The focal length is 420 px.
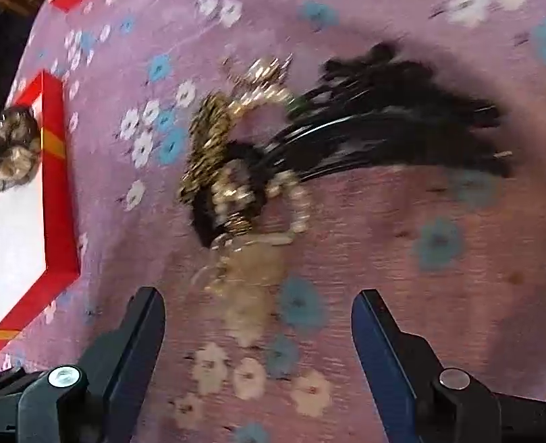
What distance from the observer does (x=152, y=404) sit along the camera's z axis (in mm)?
221

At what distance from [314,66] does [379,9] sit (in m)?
0.05

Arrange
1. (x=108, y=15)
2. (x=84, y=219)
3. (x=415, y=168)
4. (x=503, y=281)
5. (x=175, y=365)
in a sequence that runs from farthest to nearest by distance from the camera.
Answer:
(x=108, y=15), (x=84, y=219), (x=175, y=365), (x=415, y=168), (x=503, y=281)

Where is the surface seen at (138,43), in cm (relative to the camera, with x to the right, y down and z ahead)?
(-12.1, -15.9, 33.4)

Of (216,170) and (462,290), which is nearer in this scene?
(462,290)

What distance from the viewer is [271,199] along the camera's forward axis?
0.692 ft

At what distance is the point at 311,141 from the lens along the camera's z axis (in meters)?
0.18

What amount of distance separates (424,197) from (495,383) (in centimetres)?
8.3

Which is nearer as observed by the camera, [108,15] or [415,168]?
[415,168]

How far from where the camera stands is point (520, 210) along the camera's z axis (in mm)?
144

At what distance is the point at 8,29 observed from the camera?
108.8 centimetres

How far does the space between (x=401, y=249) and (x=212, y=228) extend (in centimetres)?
10.3

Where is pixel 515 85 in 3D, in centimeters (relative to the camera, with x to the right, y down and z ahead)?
(10.8, -5.7, 15.3)

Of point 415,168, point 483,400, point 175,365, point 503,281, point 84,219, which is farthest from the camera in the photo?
point 84,219

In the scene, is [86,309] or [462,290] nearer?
[462,290]

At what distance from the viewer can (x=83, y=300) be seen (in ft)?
0.93

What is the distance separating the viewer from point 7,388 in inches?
7.19

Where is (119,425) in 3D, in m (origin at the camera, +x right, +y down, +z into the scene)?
(-0.031, 0.043, 0.075)

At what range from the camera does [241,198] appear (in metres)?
0.21

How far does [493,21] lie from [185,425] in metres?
0.26

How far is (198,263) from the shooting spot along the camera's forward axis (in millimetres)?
229

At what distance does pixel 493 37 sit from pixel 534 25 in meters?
0.02

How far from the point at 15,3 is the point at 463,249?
1513 mm
